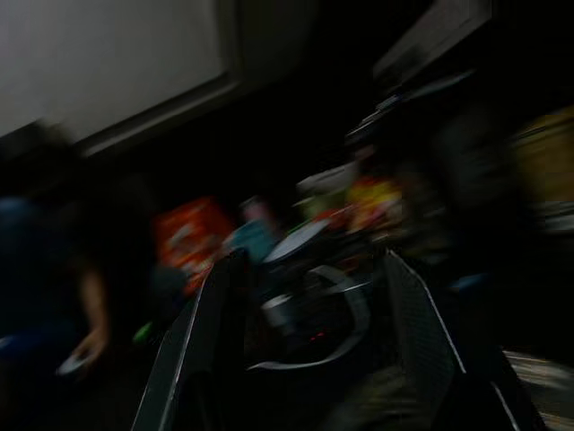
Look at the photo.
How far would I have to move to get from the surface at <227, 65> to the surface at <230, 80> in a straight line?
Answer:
47mm
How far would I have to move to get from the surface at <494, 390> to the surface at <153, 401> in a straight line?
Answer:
59mm
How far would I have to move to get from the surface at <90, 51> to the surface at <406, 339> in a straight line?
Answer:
1070mm
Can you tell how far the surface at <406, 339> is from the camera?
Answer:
90mm
